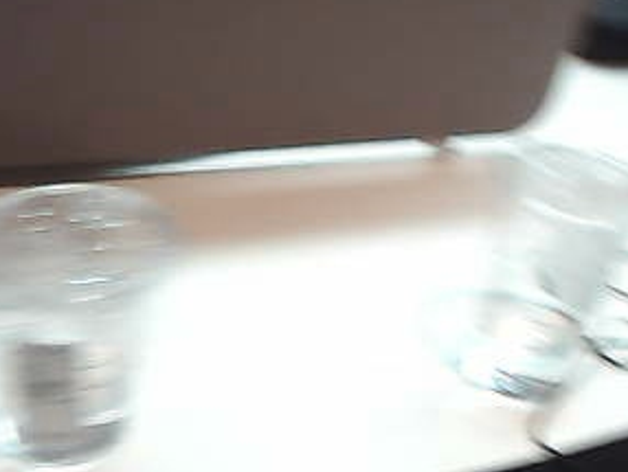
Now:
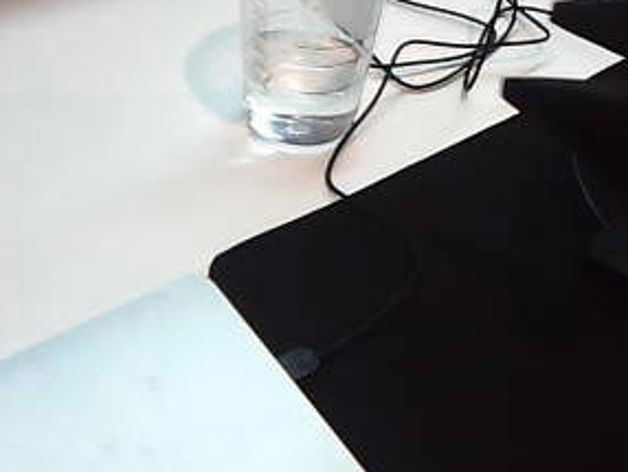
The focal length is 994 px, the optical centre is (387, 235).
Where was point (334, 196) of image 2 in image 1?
[548, 454]
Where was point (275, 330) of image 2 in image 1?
out of view
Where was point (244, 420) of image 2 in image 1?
out of view
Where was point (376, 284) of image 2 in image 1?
out of view
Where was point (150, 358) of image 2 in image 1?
out of view
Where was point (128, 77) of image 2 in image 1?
[364, 319]
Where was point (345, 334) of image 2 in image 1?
out of view
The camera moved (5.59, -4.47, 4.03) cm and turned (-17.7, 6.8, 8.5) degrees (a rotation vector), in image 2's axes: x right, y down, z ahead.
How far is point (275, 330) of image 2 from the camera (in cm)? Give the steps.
In image 1: out of view, so can't triangulate
Estimated depth ~ 48.6 cm
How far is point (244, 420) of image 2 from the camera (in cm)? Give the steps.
In image 1: out of view, so can't triangulate
Estimated depth ~ 43.5 cm
